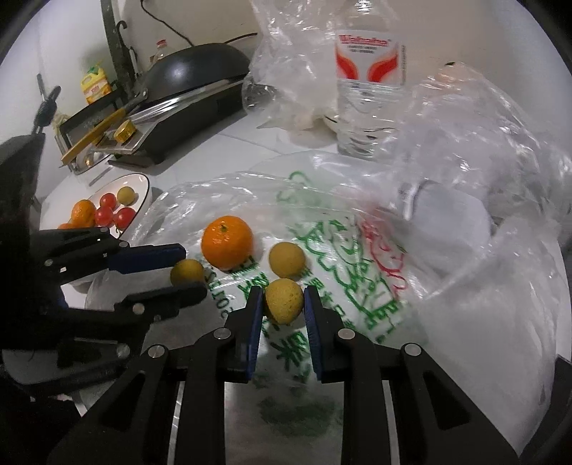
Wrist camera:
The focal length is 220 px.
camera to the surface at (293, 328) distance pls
13.2 cm.
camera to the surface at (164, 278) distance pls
15.8 cm.
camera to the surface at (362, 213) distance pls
13.1 cm.
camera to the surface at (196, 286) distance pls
12.9 cm.
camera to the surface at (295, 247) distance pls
14.8 cm.
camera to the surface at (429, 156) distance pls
10.7 cm.
